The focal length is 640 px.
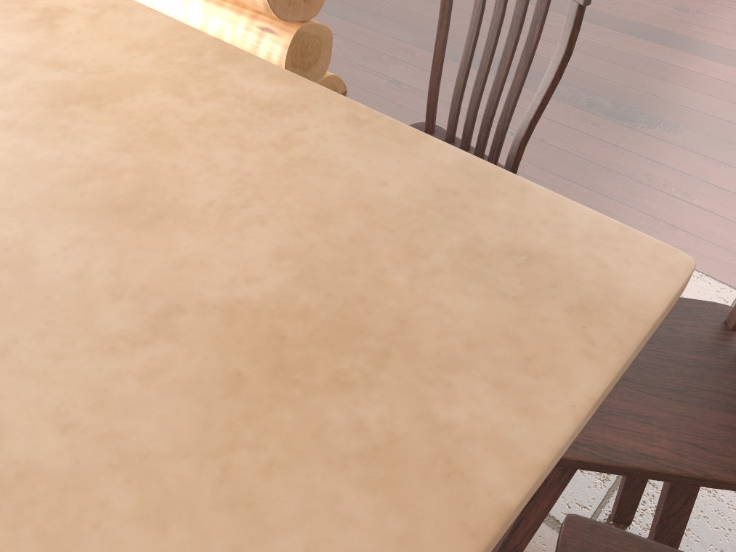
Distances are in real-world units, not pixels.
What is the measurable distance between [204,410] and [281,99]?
1.88ft

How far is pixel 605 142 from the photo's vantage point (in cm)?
312

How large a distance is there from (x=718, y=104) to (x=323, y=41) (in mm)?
2071

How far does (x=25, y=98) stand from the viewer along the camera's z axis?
1.03 meters

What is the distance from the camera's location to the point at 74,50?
114cm

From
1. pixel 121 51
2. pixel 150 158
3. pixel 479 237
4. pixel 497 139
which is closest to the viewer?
pixel 479 237

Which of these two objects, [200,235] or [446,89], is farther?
[446,89]

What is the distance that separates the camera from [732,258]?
255 centimetres

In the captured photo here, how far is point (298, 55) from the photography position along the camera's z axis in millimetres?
3099

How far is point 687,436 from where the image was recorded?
1.04 m

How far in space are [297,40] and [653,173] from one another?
1764 millimetres

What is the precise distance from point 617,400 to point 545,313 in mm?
488

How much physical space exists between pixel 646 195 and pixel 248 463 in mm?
2670

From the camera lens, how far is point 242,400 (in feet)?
2.04

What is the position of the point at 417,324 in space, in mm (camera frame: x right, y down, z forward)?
(53, 51, 686)

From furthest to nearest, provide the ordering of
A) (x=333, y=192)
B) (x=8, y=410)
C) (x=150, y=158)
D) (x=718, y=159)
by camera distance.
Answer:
(x=718, y=159) → (x=150, y=158) → (x=333, y=192) → (x=8, y=410)

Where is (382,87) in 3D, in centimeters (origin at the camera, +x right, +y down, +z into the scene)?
(8, -103, 352)

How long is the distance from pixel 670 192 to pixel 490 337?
8.28ft

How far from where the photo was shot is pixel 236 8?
3.23 meters

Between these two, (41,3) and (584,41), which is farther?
(584,41)

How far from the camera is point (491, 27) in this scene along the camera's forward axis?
1.44 m

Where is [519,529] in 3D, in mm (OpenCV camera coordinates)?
(316, 531, 1349)

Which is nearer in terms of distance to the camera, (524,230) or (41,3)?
(524,230)
